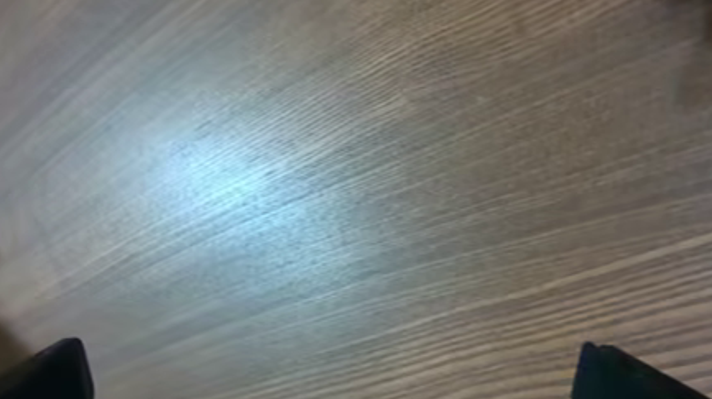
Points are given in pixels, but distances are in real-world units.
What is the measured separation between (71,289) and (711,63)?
0.496 metres

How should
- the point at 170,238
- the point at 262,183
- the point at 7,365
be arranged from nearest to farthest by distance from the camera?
1. the point at 262,183
2. the point at 170,238
3. the point at 7,365

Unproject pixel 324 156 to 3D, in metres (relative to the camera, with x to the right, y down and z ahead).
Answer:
(-0.020, -0.028, 0.344)

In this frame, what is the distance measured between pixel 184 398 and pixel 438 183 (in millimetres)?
274

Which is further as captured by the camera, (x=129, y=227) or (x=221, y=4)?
(x=129, y=227)

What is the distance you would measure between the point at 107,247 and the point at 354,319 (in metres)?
0.228

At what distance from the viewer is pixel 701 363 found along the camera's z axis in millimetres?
272

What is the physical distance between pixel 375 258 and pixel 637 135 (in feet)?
0.533

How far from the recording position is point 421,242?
0.325 meters

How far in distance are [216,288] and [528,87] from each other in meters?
0.259

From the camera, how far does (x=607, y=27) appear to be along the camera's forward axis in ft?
0.873

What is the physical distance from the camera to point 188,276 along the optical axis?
40.9 centimetres

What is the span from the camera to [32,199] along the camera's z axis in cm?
47.8

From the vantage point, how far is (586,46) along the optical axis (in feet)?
0.891

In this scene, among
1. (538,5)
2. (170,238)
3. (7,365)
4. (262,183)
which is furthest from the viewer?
(7,365)

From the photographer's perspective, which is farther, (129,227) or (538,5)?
(129,227)

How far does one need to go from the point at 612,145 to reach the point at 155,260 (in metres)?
0.334

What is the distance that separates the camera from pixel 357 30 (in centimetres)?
32.2

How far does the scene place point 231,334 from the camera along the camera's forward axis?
0.398 m

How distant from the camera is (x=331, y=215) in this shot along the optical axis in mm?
349

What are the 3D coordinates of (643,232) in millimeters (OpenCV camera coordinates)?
(146, 16, 273)

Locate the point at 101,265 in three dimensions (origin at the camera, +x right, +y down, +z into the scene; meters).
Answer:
(-0.216, 0.055, 0.449)

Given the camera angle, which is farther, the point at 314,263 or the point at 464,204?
the point at 314,263
